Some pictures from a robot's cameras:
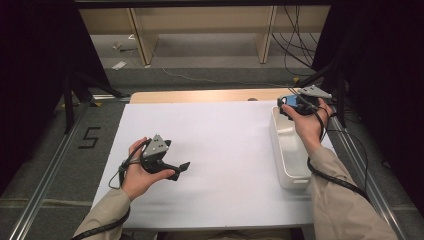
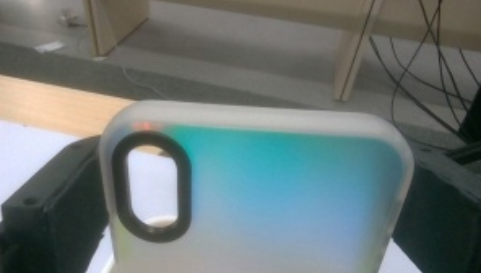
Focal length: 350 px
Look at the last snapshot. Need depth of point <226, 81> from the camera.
163.9 cm.
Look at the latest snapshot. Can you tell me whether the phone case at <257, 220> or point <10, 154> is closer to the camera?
The phone case at <257, 220>.
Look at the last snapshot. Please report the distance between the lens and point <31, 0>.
215.4 cm.
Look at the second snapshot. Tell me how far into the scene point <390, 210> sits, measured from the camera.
7.7 cm.
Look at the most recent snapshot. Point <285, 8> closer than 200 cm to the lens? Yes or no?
Yes.
